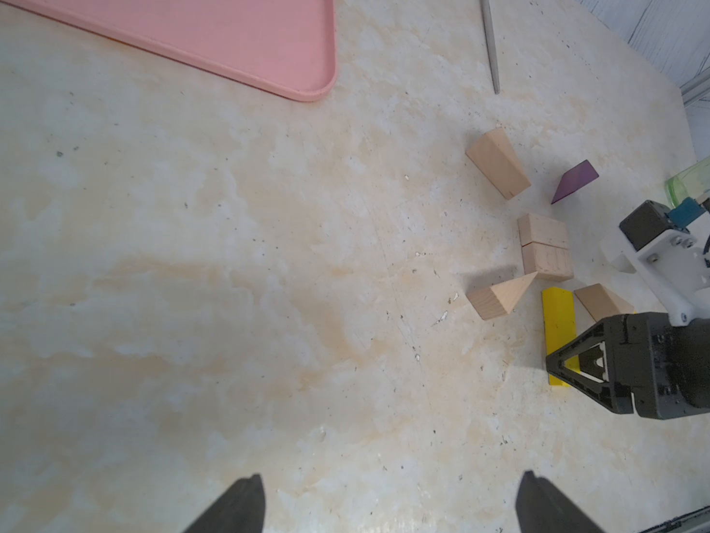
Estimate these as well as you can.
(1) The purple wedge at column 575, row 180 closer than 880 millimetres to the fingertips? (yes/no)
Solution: Yes
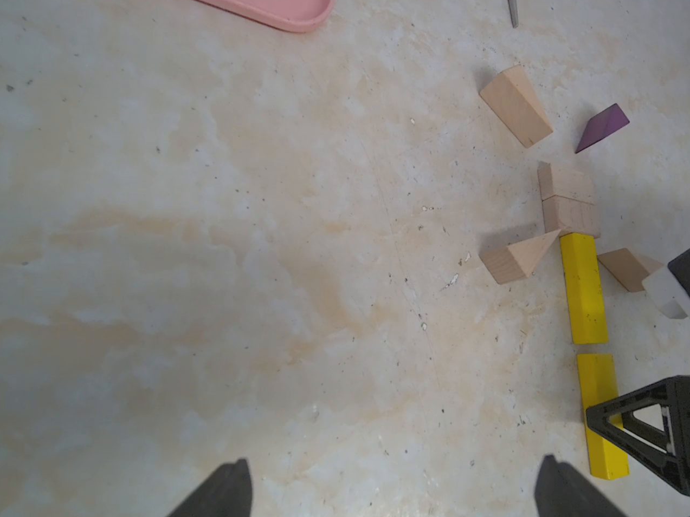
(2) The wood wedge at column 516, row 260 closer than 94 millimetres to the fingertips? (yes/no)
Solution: No
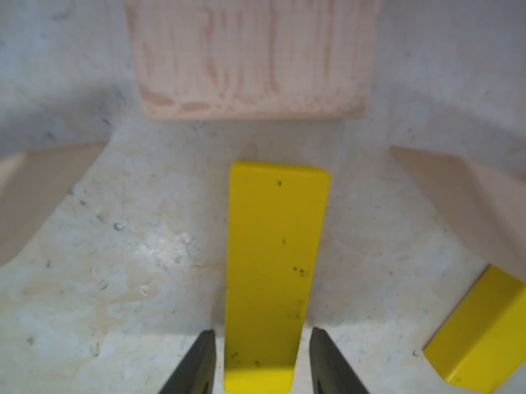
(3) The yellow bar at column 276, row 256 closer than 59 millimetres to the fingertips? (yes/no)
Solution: Yes
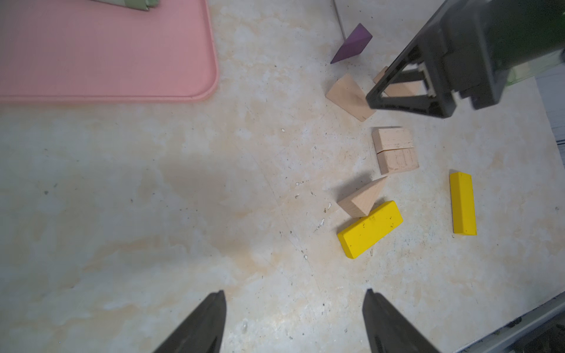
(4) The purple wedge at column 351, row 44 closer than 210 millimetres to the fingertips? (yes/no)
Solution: No
